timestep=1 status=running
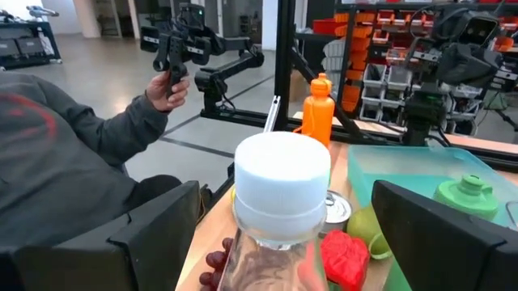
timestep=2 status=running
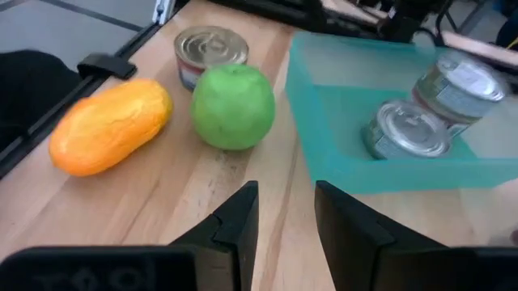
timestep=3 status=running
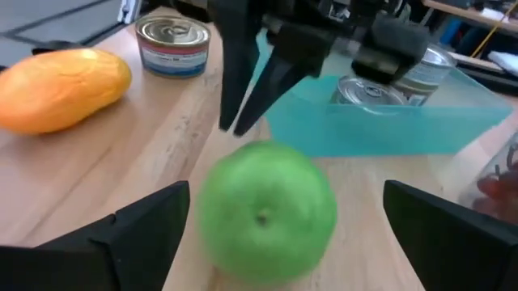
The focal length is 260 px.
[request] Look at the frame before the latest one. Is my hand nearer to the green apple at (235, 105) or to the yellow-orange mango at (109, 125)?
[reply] The green apple
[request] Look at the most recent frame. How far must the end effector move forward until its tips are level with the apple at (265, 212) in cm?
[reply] 0.7 centimeters
